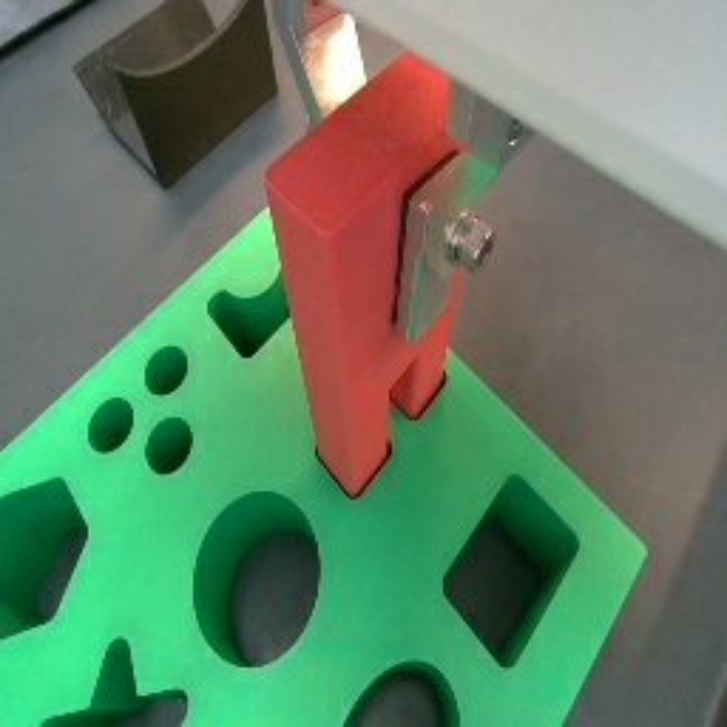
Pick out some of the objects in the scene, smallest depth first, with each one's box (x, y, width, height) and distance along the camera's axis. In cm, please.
green shape sorting board: [0, 213, 645, 514], 19.5 cm
brown curved block: [77, 0, 198, 187], 30.9 cm

